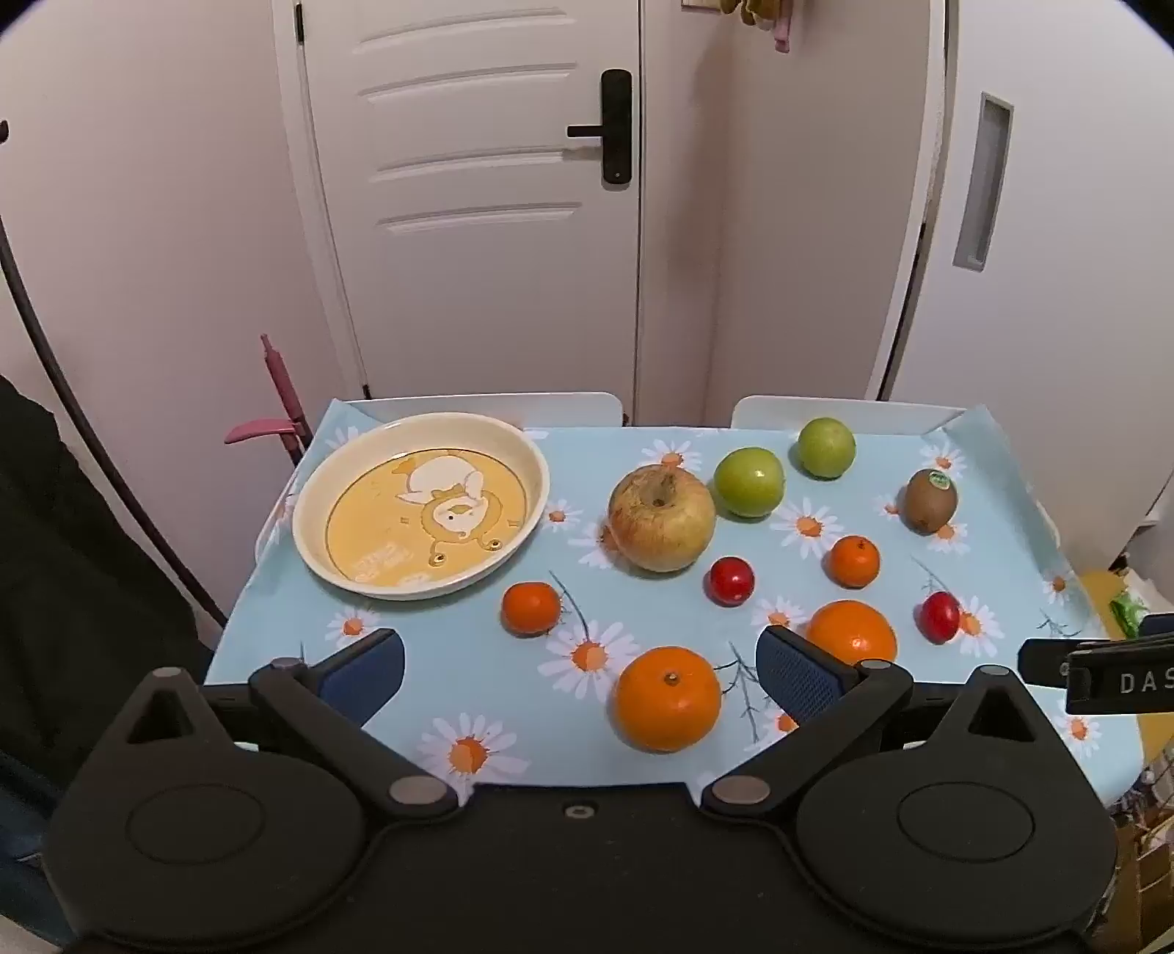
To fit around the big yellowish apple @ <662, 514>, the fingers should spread 7.2 centimeters.
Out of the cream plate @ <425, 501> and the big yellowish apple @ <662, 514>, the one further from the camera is the cream plate.
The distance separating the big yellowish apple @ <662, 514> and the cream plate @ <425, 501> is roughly 19.8 centimeters.
